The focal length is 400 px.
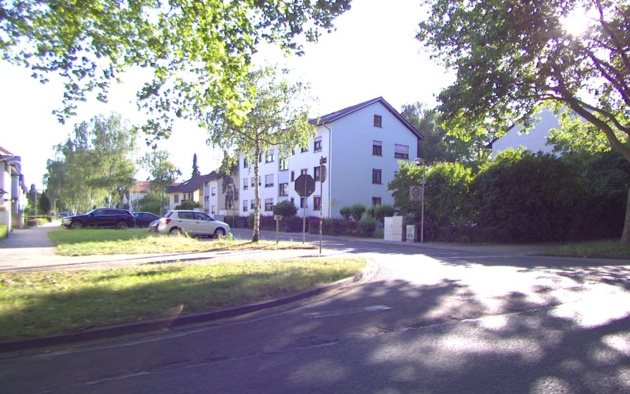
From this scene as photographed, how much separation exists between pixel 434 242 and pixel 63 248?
17.0 metres

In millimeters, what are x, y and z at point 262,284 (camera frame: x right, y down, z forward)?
(-926, 1489, 7039)

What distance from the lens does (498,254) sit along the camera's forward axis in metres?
15.6

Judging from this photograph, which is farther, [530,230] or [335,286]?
[530,230]

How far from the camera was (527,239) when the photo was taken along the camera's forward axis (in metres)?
23.4

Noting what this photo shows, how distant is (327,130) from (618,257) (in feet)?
89.5

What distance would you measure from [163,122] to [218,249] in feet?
16.4

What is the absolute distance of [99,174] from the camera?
146 feet

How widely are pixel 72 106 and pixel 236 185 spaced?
5412 cm

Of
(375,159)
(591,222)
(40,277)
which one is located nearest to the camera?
(40,277)

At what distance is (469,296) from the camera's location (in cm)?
713

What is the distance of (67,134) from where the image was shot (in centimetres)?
4693

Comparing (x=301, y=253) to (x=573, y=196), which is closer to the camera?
(x=301, y=253)

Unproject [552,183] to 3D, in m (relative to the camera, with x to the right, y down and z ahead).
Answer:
(13.05, -0.69, 22.31)

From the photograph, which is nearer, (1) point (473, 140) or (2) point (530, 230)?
(2) point (530, 230)

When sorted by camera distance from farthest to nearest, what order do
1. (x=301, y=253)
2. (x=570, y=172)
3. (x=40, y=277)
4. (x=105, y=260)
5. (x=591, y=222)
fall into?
(x=591, y=222) > (x=570, y=172) > (x=301, y=253) > (x=105, y=260) > (x=40, y=277)

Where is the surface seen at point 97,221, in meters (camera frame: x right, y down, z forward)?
(-15.32, 1.66, 27.94)

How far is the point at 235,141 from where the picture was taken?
1446 centimetres

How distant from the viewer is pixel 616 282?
9254 millimetres

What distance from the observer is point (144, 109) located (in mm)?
10280

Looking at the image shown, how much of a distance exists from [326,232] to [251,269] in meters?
21.8

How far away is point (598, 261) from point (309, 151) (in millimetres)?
30340

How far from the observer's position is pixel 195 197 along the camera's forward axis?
247 ft
